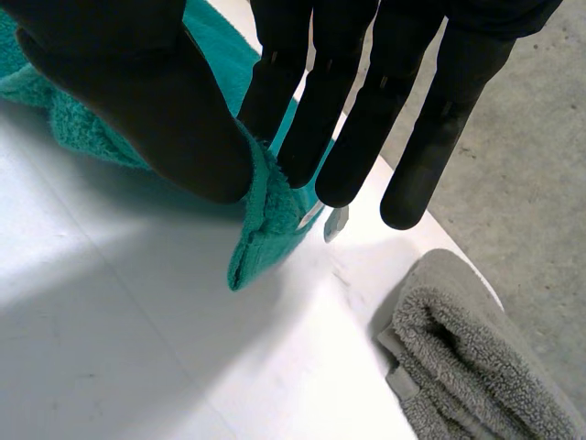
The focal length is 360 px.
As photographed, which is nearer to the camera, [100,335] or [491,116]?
[100,335]

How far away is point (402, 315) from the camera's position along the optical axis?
0.237 meters

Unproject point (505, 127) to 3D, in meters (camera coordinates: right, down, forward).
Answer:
(0.327, -0.135, 0.542)

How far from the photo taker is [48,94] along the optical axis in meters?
0.165

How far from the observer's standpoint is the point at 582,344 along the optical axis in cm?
57.2

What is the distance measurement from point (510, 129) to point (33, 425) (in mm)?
626

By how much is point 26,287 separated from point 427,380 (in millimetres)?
231

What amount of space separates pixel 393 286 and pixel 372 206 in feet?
0.414

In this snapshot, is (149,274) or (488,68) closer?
(488,68)

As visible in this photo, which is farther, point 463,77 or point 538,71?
point 538,71

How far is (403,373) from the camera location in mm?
244

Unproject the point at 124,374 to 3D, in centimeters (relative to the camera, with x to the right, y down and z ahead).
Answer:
(-6.6, 6.3, 14.4)

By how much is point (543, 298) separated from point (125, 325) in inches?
25.63

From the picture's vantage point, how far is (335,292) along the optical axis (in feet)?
0.893

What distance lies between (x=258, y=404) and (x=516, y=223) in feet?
1.813

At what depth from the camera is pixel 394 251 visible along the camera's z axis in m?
0.399

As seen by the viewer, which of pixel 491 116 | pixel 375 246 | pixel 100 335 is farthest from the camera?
pixel 491 116

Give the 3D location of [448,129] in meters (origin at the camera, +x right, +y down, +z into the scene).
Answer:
(0.052, -0.029, 0.118)

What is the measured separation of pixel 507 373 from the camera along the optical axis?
0.207 metres

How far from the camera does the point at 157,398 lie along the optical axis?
0.147m

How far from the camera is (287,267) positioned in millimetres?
251

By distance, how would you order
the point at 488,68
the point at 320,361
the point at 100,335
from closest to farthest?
the point at 488,68 < the point at 100,335 < the point at 320,361
